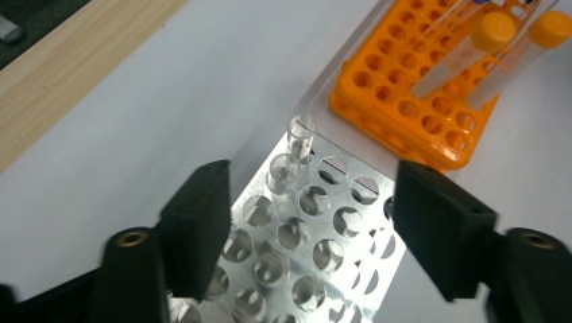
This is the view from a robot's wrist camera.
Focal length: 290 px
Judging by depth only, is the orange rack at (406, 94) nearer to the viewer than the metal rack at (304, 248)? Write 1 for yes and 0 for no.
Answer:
0
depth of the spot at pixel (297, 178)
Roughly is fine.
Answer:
Around 18 centimetres.
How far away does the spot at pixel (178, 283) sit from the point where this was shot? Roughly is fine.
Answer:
It's 7 centimetres away.
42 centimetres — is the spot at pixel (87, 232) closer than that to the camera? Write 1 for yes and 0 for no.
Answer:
1
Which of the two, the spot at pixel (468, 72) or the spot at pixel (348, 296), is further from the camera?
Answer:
I think the spot at pixel (468, 72).
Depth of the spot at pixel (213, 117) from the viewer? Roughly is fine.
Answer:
The camera is 27 centimetres from the spot at pixel (213, 117).
